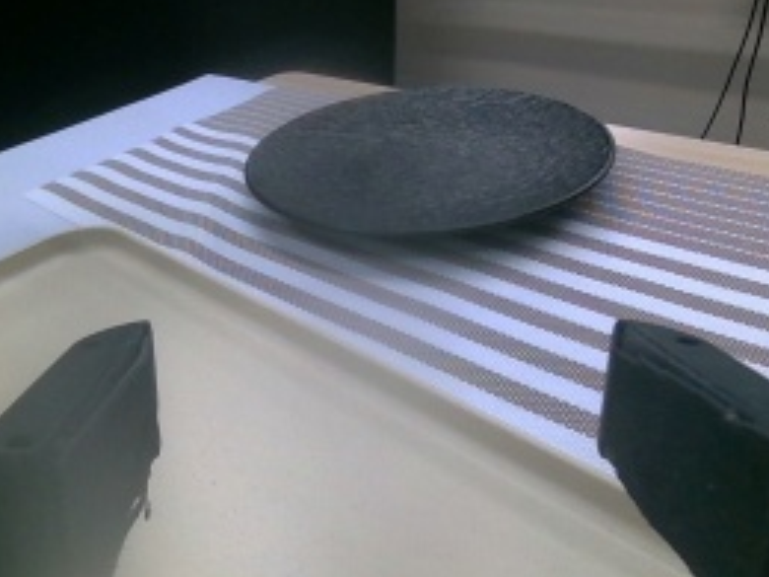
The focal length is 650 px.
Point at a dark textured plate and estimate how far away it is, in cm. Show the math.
Location: (433, 161)
Endpoints: (246, 177), (614, 144)
Span in the image = sqrt((614 - 246)^2 + (177 - 144)^2) = 369 px
Real span: about 20.0 cm
Depth = focal length * real span / span in the image = 650 * 20.0 / 369 = 35.2 cm
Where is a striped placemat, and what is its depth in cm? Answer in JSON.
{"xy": [746, 258], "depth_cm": 28.5}
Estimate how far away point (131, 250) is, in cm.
34.2
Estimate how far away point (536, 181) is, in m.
0.34
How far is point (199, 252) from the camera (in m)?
0.34
